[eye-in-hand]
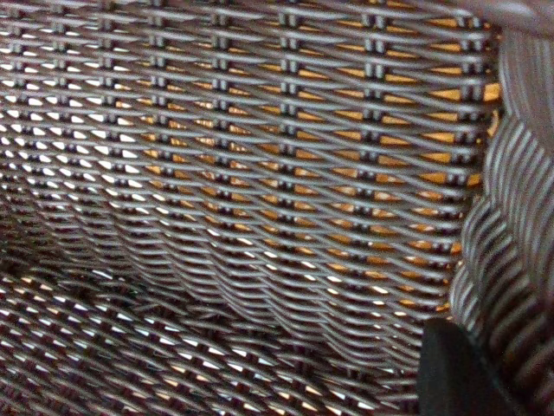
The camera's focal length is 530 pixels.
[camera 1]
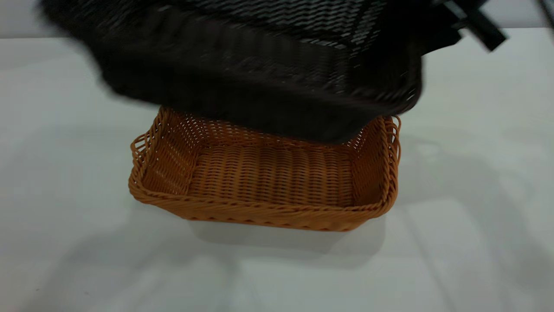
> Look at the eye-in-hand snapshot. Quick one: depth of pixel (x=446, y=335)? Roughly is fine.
Approx. 11 cm.
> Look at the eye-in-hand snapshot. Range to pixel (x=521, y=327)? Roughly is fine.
Approx. 12 cm.
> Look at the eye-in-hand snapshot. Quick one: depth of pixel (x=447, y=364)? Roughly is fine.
Approx. 10 cm.
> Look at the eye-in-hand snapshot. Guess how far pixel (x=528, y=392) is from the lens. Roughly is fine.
Approx. 11 cm.
